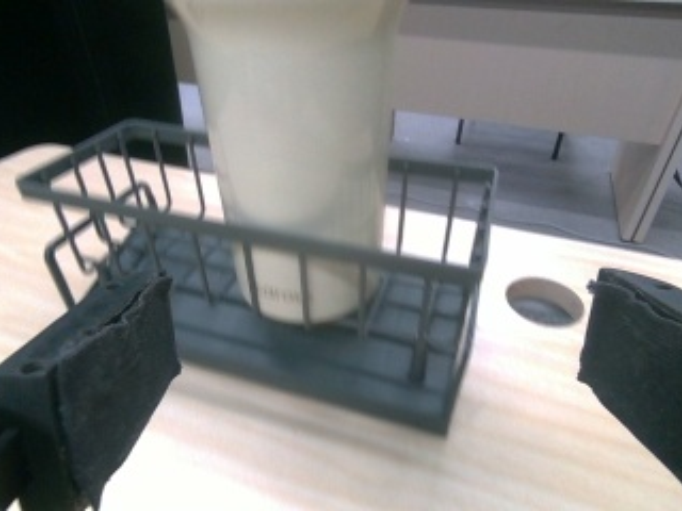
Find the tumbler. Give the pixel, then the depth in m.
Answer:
(297, 160), 0.180 m

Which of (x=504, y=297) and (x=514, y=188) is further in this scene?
(x=514, y=188)

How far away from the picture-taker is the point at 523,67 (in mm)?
1307

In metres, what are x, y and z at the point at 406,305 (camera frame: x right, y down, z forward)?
(0.038, 0.029, 0.270)

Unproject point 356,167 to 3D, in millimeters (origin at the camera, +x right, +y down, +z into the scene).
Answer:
(7, -36, 191)

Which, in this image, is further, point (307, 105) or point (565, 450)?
point (565, 450)

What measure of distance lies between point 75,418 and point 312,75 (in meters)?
0.134

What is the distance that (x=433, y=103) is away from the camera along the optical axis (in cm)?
145.1

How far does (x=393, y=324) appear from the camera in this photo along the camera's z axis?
10.33 inches

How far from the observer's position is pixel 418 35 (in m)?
1.355

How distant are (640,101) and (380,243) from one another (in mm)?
1365

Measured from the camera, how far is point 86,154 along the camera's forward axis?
266 mm

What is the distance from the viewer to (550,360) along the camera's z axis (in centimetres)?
27.3

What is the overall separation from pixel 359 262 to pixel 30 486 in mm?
140

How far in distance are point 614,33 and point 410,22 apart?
0.536m

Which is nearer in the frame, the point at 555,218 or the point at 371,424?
the point at 371,424

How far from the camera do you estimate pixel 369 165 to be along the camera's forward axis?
196 millimetres

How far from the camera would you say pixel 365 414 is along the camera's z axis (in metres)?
0.242
